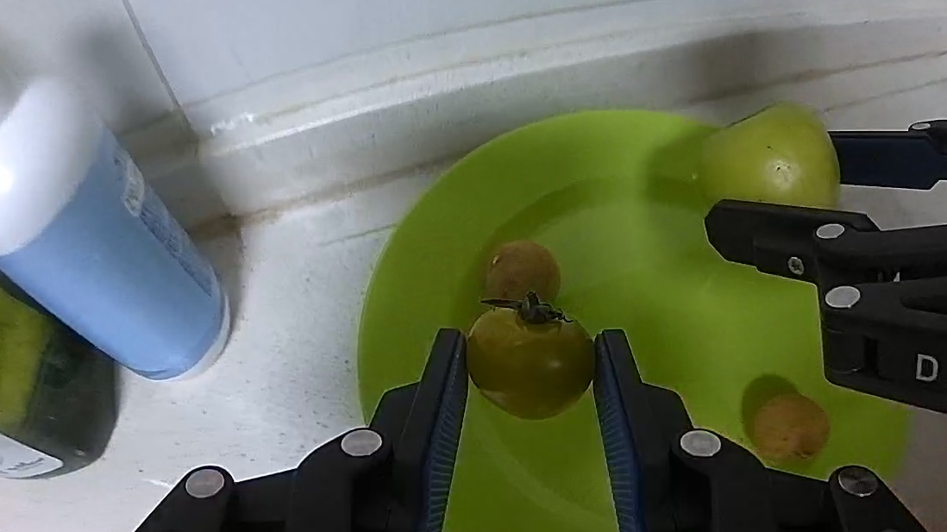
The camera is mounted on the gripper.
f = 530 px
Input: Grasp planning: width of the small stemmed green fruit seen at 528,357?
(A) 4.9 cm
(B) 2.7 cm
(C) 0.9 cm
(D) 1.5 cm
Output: B
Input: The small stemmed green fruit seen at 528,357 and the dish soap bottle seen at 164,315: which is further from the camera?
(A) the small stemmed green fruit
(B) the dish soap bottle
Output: B
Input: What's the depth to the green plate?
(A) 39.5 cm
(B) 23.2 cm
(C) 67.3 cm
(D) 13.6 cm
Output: B
